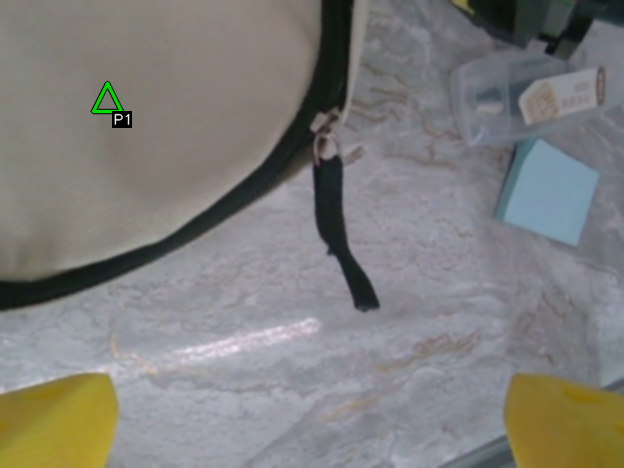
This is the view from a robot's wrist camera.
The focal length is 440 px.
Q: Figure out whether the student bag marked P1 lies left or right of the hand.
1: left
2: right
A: 1
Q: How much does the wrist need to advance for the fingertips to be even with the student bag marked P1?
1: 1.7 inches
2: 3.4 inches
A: 2
